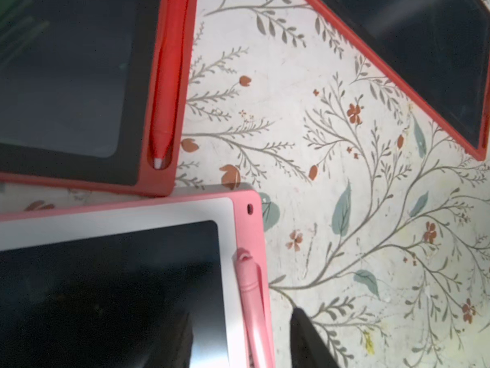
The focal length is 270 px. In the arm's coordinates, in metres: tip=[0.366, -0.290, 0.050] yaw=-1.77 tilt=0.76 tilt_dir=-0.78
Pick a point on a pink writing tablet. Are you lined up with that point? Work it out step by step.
Pink writing tablet: pixel (18, 231)
Spot straight below the gripper: (209, 298)
Error right in the image ~ -0.069 m
Error up in the image ~ 0.029 m
Image right, in the arm's axes = (cos(yaw), sin(yaw)) = (cos(-1.77), sin(-1.77)) = (-0.198, -0.980)
Image up, in the arm's axes = (-sin(yaw), cos(yaw)) = (0.980, -0.198)
Move = error right * image right + error up * image up = -0.069 * (-0.198, -0.980) + 0.029 * (0.980, -0.198) = (0.042, 0.062) m
Target = tip + move = (0.366, -0.290) + (0.042, 0.062) = (0.408, -0.228) m
Length of the move = sqrt(0.042**2 + 0.062**2) = 0.075 m
Lined up (within 0.02 m)? 0.075 >= 0.02, so no
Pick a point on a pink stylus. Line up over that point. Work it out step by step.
Pink stylus: pixel (254, 325)
Spot straight below the gripper: (209, 298)
Error right in the image ~ 0.022 m
Error up in the image ~ -0.014 m
Image right, in the arm's axes = (cos(yaw), sin(yaw)) = (cos(-1.77), sin(-1.77)) = (-0.198, -0.980)
Image up, in the arm's axes = (-sin(yaw), cos(yaw)) = (0.980, -0.198)
Move = error right * image right + error up * image up = 0.022 * (-0.198, -0.980) + (-0.014) * (0.980, -0.198) = (-0.018, -0.019) m
Target = tip + move = (0.366, -0.290) + (-0.018, -0.019) = (0.348, -0.309) m
Length of the move = sqrt((-0.018)**2 + (-0.019)**2) = 0.026 m
Lined up to begin with (within 0.02 m)? 0.026 >= 0.02, so no
